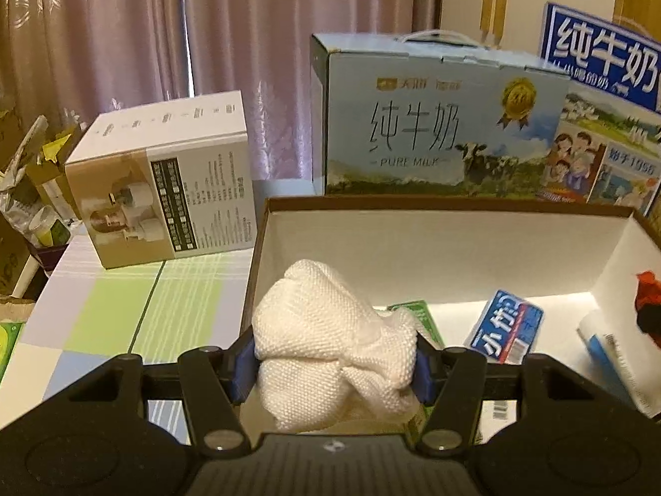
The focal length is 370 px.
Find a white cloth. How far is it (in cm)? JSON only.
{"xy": [339, 359], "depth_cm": 12.6}
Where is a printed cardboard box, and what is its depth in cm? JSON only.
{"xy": [158, 176], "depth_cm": 30.9}
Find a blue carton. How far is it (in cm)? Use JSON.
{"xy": [406, 117], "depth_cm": 33.0}
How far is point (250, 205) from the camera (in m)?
0.359
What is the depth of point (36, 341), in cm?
27.3
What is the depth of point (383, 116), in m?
0.326
